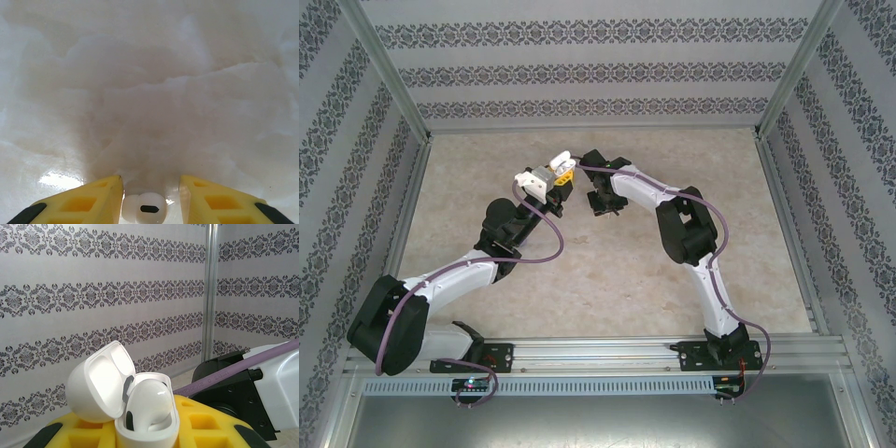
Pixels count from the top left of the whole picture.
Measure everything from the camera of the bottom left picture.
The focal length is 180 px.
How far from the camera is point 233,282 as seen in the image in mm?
714

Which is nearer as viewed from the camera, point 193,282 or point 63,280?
point 63,280

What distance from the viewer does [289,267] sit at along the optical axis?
0.57 metres

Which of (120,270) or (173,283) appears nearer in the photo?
(120,270)

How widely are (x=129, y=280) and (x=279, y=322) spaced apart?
1.711 ft

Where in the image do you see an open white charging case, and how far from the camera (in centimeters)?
(149, 405), 5.9 centimeters

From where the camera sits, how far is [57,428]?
0.06m

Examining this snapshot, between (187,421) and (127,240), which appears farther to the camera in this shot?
(127,240)

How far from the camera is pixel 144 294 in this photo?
617 mm

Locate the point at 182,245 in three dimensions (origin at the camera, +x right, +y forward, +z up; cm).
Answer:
(13.3, 67.2, 33.8)

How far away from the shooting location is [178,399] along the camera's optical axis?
0.267ft

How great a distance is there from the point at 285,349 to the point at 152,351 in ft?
1.81

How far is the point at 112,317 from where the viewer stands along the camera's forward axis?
0.56m

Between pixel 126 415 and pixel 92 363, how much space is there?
2.1 cm

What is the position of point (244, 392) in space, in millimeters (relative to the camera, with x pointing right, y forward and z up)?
(77, 143, -43)

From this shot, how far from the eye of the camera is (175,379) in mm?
713

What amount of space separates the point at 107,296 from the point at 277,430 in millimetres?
491

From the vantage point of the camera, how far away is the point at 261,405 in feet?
0.47
